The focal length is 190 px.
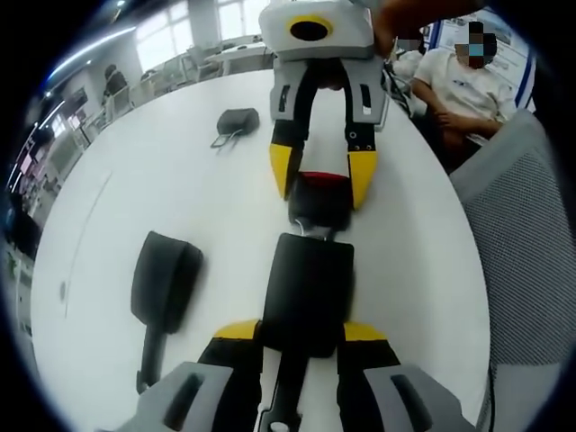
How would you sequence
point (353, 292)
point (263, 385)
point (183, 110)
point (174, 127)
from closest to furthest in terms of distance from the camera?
point (263, 385), point (353, 292), point (174, 127), point (183, 110)

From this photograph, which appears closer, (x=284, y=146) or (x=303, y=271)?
(x=303, y=271)

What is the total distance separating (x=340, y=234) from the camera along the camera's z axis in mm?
151

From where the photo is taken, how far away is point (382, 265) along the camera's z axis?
5.38 inches

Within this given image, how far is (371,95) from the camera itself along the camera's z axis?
0.348 ft

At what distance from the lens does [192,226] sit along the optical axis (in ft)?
0.513

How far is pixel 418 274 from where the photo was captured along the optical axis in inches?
5.17

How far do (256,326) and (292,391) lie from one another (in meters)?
0.051

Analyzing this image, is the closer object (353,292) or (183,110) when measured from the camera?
(353,292)

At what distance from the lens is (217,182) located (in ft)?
0.600

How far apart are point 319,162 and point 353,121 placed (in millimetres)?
78

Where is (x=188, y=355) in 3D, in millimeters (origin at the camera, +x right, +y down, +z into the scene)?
(-79, 91, 102)

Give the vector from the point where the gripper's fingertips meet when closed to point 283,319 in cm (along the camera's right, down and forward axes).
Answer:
(-1.0, -1.1, -2.2)

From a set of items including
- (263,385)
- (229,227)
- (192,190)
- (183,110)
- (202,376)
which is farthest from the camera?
(183,110)

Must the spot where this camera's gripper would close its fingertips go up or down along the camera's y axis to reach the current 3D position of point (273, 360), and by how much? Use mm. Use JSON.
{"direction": "down", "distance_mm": 27}

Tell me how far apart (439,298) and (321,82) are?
0.220 m

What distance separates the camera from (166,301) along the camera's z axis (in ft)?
0.356

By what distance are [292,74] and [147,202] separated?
20.6cm

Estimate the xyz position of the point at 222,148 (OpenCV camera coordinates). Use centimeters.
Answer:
(-9.3, -10.5, 21.4)

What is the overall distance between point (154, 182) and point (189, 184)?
0.221ft

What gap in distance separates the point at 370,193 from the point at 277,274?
12.3cm

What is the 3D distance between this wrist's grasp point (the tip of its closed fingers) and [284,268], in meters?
0.039

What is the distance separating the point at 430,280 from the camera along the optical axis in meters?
0.128

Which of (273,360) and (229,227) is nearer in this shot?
(273,360)

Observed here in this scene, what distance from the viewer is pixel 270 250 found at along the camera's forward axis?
145 millimetres

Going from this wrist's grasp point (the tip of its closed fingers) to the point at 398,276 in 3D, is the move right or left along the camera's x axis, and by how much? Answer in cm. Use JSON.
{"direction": "right", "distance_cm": 7.7}

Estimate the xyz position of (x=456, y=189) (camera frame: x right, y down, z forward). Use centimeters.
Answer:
(21.8, -5.7, 18.5)
